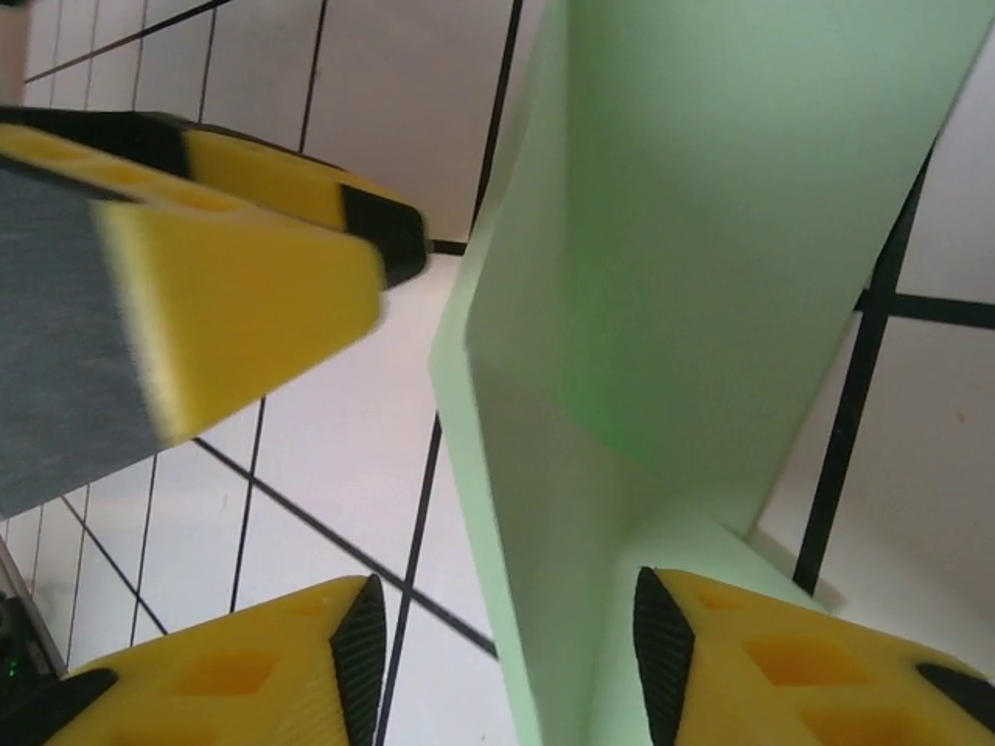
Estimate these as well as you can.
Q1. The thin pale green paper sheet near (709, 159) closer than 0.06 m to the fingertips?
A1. No.

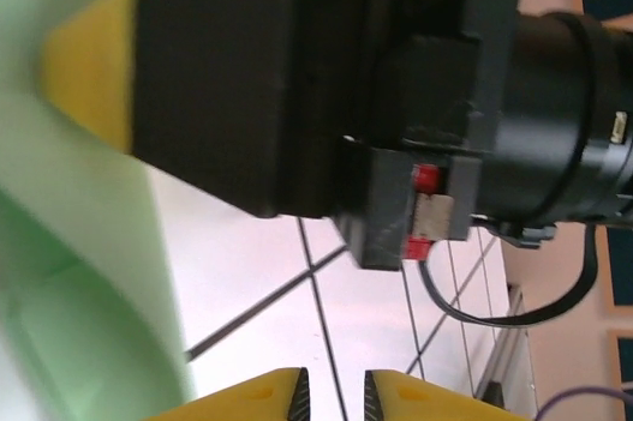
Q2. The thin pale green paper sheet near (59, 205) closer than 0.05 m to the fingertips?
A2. No.

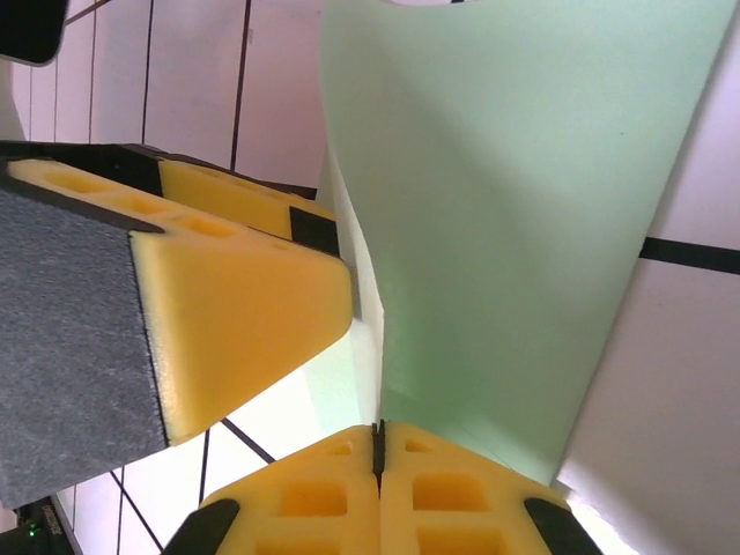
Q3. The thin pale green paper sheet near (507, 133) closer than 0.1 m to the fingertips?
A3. Yes.

